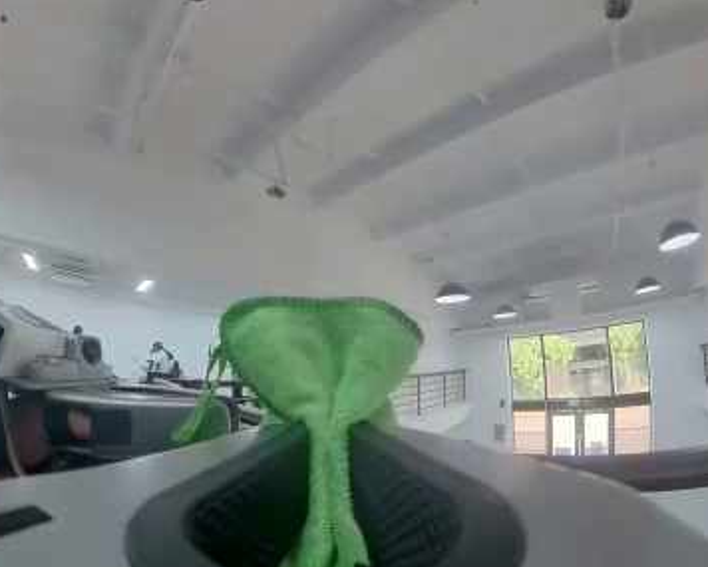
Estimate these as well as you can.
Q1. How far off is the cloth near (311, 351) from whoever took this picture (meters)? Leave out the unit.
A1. 0.11

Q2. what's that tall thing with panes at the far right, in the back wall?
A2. it's a large glass window with glass doors at the bottom.

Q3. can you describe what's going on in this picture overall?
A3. a green cloth is bunched up and held upright between dark textured gripper pads in the foreground. behind it is a bright, white-walled room with a high sloped ceiling and some equipment off to the left. there's a big glass entrance on the right with trees visible outside.

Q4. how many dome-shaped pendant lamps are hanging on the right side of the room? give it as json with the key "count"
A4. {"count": 4}

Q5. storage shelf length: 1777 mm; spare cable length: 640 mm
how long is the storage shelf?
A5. 1777 mm

